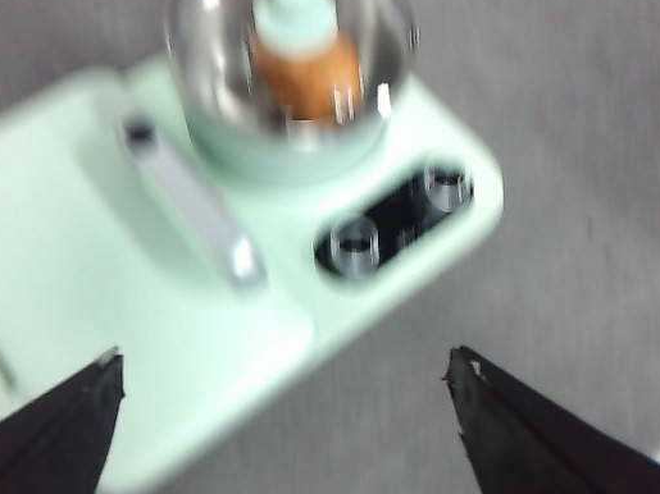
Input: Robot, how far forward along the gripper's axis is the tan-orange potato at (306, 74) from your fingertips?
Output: 25.9 centimetres
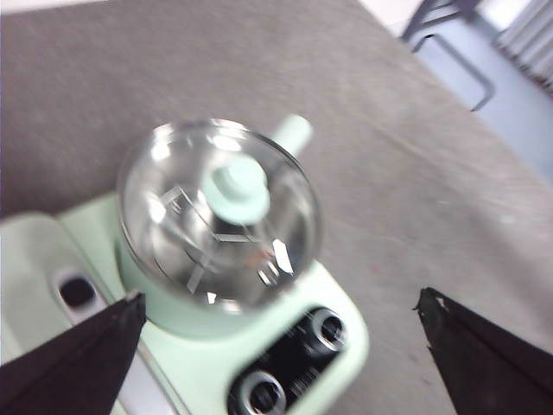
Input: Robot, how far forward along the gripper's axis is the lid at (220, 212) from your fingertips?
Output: 15.2 centimetres
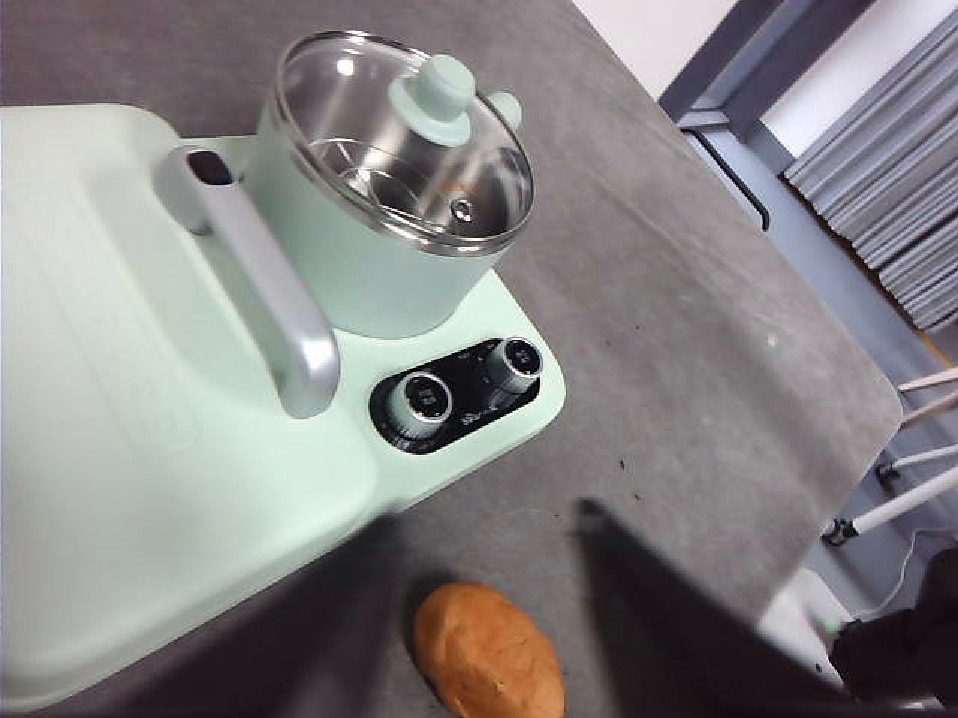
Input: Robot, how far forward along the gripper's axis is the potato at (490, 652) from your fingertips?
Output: 16.6 centimetres
